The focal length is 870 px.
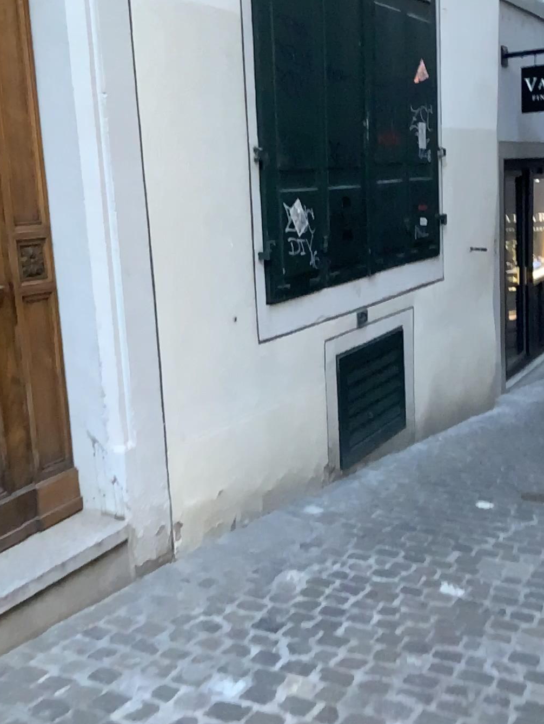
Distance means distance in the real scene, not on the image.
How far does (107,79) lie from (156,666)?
1.89 m

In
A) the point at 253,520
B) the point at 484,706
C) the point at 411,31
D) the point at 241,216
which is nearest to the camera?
the point at 484,706

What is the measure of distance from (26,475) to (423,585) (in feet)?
4.85

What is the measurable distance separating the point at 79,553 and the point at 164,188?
4.29 ft

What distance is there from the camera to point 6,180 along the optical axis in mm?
2846

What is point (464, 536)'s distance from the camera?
12.3ft

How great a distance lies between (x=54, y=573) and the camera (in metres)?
2.81

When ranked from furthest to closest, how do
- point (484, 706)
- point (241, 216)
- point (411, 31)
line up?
point (411, 31) → point (241, 216) → point (484, 706)

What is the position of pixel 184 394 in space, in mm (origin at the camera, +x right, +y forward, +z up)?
(-335, 3359, -127)

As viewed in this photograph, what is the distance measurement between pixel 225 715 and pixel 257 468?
1581 mm

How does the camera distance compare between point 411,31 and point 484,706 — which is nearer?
point 484,706

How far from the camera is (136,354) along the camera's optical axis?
310cm

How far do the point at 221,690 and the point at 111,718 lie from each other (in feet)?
1.02

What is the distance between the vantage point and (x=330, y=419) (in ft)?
14.6

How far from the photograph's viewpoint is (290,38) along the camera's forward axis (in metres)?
3.76

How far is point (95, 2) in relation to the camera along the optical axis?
2841mm

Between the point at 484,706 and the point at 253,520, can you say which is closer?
the point at 484,706

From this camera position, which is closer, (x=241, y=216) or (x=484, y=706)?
(x=484, y=706)

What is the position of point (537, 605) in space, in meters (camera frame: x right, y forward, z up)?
(0.94, 3.07, -0.87)

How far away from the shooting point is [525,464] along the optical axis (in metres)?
4.95

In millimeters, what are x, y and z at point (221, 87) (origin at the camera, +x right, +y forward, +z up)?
(-201, 3391, 1088)

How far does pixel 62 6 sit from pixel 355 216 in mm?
2062

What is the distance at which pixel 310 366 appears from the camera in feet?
13.9
